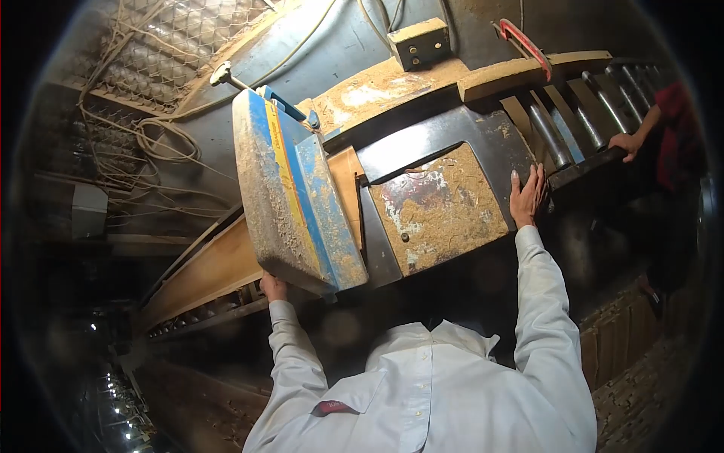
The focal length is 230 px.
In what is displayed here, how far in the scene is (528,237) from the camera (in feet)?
1.355

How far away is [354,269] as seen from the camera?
0.476 meters

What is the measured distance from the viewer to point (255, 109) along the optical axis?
0.421 meters

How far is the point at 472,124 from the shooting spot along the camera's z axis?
0.533 meters

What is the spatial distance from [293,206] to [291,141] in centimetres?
20.2

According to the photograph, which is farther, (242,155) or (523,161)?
(523,161)

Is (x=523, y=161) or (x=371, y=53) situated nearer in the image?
(x=523, y=161)

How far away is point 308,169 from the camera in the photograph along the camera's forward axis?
1.728 feet

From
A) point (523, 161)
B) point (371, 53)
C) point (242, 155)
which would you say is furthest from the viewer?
point (371, 53)

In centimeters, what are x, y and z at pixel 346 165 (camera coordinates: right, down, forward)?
(-3.9, -18.0, 61.7)

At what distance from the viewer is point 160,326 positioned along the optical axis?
3.425 feet

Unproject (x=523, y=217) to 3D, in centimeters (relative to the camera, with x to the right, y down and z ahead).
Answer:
(37.9, -3.3, 44.2)

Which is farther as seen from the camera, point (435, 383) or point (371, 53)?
point (371, 53)

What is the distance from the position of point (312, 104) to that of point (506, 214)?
69.8 cm

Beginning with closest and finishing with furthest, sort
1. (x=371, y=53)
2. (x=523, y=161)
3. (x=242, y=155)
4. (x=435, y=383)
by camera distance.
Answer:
1. (x=435, y=383)
2. (x=242, y=155)
3. (x=523, y=161)
4. (x=371, y=53)

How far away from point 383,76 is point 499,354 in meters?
0.939

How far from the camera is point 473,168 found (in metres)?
0.545

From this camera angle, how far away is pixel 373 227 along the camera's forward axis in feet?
2.054

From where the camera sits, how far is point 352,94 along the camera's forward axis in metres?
0.676

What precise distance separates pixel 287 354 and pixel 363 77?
0.835m

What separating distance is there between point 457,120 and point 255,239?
58.0 centimetres

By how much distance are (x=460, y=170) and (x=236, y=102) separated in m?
0.575

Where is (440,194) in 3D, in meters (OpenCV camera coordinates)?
(0.210, -0.096, 0.579)
